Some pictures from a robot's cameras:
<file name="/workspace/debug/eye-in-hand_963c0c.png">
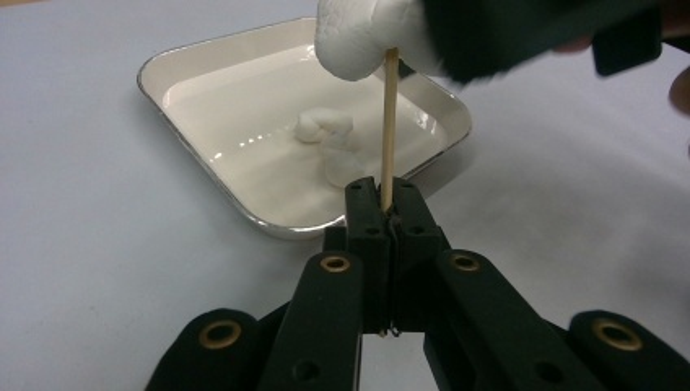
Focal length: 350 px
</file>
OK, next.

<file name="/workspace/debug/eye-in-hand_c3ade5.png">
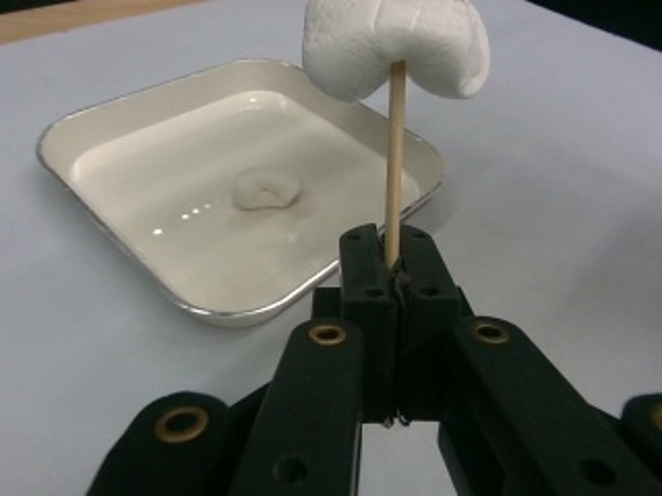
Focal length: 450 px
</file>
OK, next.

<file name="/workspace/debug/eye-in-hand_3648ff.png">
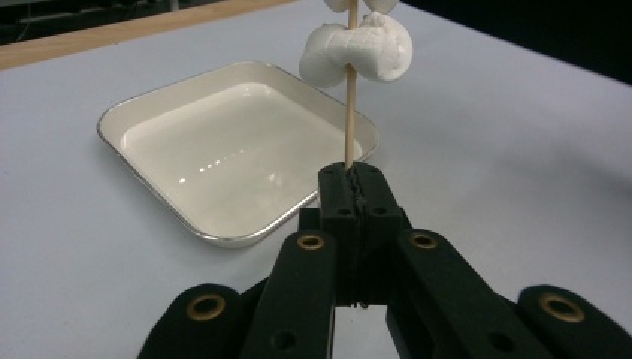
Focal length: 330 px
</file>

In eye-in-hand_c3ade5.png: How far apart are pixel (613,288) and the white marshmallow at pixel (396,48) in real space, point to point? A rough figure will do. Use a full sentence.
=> The white marshmallow at pixel (396,48) lies at a distance from pixel (613,288) of about 17cm.
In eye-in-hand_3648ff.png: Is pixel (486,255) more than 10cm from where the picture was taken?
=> yes
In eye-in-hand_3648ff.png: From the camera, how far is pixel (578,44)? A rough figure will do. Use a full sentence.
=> From where the picture was taken, pixel (578,44) is about 63cm away.
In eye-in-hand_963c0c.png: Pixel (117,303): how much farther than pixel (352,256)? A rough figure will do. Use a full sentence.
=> With pixel (352,256) set to zero depth, pixel (117,303) sits at 6cm.
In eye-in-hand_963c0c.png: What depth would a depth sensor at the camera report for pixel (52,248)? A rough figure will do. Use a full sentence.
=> Pixel (52,248) has a depth from the camera of 14cm.
